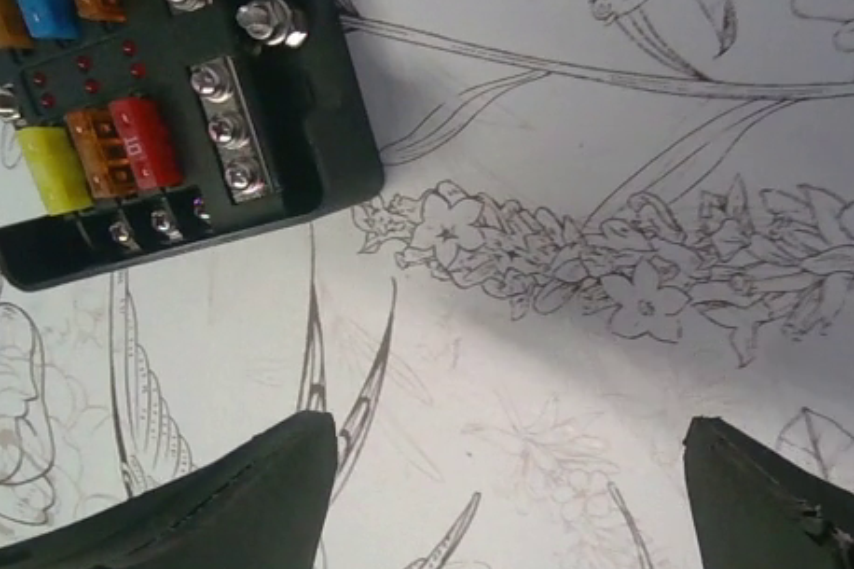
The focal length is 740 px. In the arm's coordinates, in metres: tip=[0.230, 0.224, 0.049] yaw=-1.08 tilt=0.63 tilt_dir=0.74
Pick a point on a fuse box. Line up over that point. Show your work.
Fuse box: at (161, 79)
Where the gripper would land: (528, 370)
Error right in the image ~ -0.075 m
Error up in the image ~ 0.070 m
Image right, in the arm's axes = (cos(yaw), sin(yaw)) = (cos(-1.08), sin(-1.08)) = (0.471, -0.882)
Image up, in the arm's axes = (-sin(yaw), cos(yaw)) = (0.882, 0.471)
Move = error right * image right + error up * image up = -0.075 * (0.471, -0.882) + 0.070 * (0.882, 0.471) = (0.026, 0.099) m
Goal = tip + move = (0.230, 0.224) + (0.026, 0.099) = (0.256, 0.323) m
Distance to move = sqrt(0.026**2 + 0.099**2) = 0.102 m
Already lined up (within 0.02 m)? 0.102 >= 0.02, so no
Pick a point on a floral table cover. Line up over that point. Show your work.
Floral table cover: at (702, 172)
Where the gripper would land: (528, 370)
Error right in the image ~ 0.042 m
Error up in the image ~ 0.050 m
Image right, in the arm's axes = (cos(yaw), sin(yaw)) = (cos(-1.08), sin(-1.08)) = (0.471, -0.882)
Image up, in the arm's axes = (-sin(yaw), cos(yaw)) = (0.882, 0.471)
Move = error right * image right + error up * image up = 0.042 * (0.471, -0.882) + 0.050 * (0.882, 0.471) = (0.064, -0.013) m
Goal = tip + move = (0.230, 0.224) + (0.064, -0.013) = (0.294, 0.211) m
Distance to move = sqrt(0.064**2 + (-0.013)**2) = 0.065 m
Already lined up (within 0.02 m)? 0.065 >= 0.02, so no
